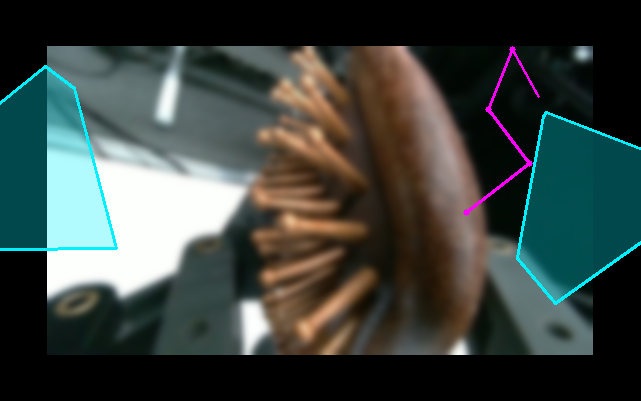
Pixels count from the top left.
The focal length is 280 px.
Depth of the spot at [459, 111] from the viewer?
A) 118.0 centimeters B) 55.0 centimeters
A) 118.0 centimeters

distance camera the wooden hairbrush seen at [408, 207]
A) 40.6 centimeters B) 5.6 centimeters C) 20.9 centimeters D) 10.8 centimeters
B) 5.6 centimeters

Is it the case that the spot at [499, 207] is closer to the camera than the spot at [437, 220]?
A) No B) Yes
A) No

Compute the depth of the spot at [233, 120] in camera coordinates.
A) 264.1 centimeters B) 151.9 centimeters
B) 151.9 centimeters

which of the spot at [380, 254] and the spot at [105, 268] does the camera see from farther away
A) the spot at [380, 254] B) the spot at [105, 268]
B) the spot at [105, 268]

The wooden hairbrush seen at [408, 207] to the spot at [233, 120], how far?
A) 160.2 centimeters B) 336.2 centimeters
A) 160.2 centimeters

